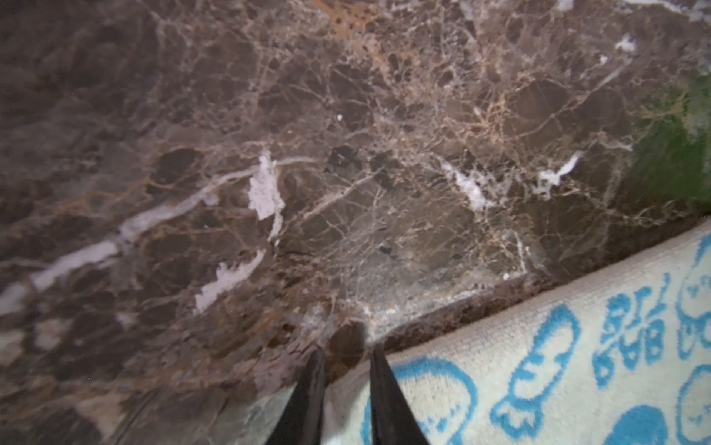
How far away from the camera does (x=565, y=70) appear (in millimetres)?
115

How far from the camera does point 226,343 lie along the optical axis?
9.0cm

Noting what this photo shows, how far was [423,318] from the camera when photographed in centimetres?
10.8

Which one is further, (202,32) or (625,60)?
(625,60)

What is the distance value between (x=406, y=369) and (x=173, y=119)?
11.7 cm

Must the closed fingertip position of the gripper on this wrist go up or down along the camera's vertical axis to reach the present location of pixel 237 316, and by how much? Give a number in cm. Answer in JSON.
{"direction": "up", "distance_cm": 1.9}

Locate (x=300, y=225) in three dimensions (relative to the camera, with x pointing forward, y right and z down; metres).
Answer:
(0.093, -0.017, 0.001)

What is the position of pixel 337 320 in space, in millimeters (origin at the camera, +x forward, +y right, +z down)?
(99, -4, 36)

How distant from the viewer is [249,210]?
0.289ft

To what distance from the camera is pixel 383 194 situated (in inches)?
3.90

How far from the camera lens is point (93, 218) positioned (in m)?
0.078

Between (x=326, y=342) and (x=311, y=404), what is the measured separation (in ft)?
0.099

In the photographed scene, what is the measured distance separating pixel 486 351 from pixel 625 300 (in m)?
0.074

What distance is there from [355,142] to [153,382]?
10.6 cm

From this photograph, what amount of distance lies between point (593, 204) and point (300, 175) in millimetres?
145

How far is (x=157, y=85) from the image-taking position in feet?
0.259

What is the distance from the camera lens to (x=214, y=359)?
3.52 inches

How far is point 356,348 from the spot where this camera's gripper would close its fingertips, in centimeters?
1.0

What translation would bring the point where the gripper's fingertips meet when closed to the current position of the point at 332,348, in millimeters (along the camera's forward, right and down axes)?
(5, -5, -4)

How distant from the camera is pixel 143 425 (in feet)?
0.281

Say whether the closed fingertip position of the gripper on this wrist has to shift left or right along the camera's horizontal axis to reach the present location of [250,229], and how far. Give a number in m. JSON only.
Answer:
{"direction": "left", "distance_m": 0.033}

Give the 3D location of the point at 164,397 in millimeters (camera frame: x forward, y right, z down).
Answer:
(86, -63, 57)

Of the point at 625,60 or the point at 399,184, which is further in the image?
the point at 625,60

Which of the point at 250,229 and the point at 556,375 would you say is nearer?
the point at 250,229

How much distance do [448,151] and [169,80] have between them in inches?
4.06
